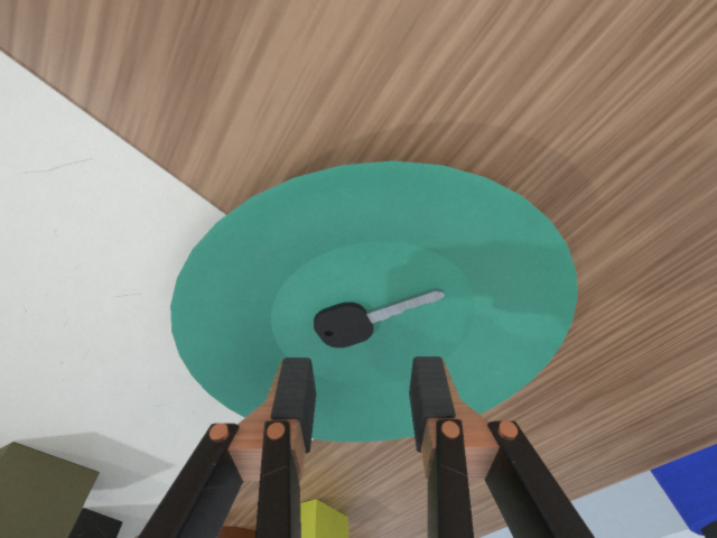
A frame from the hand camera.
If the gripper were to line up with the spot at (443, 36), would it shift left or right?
Right.
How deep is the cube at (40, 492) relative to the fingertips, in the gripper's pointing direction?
14 millimetres.
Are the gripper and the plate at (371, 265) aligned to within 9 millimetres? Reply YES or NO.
NO.
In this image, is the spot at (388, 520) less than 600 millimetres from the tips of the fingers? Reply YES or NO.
YES.
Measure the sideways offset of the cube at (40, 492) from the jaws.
191 millimetres to the left.
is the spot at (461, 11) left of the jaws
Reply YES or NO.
NO.
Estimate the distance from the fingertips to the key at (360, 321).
35 millimetres.
